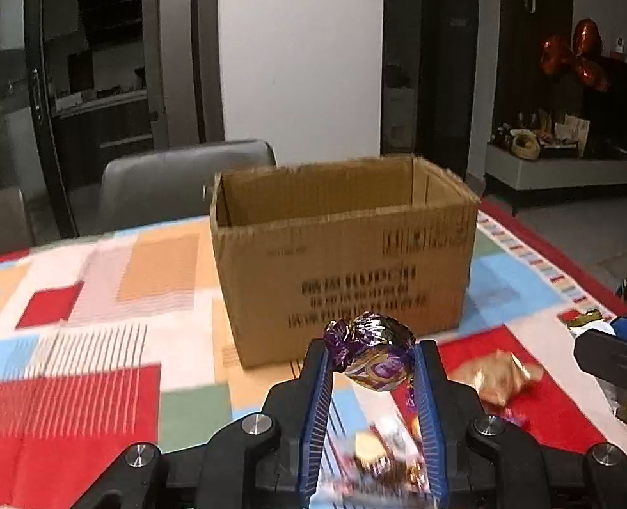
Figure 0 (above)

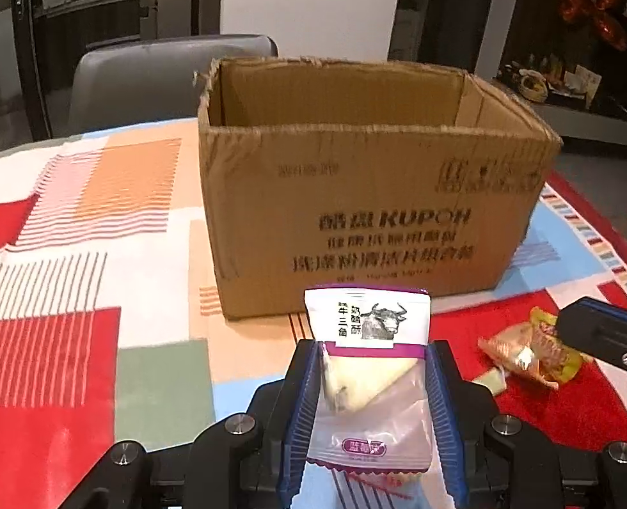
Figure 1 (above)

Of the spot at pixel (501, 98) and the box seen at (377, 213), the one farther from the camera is the spot at pixel (501, 98).
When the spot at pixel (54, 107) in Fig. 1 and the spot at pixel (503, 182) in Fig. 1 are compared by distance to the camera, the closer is the spot at pixel (503, 182) in Fig. 1.
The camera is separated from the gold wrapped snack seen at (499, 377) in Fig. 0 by 28.8 cm.
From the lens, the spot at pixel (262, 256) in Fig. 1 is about 24.5 cm away.
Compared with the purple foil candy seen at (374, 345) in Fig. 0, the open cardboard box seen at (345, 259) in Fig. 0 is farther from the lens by 20.0 cm.
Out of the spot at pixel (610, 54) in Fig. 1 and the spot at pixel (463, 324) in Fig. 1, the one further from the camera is the spot at pixel (610, 54) in Fig. 1.
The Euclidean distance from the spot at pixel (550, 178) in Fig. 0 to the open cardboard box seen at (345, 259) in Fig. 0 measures 239.4 cm.
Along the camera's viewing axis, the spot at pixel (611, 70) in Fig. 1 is 198.3 cm out.
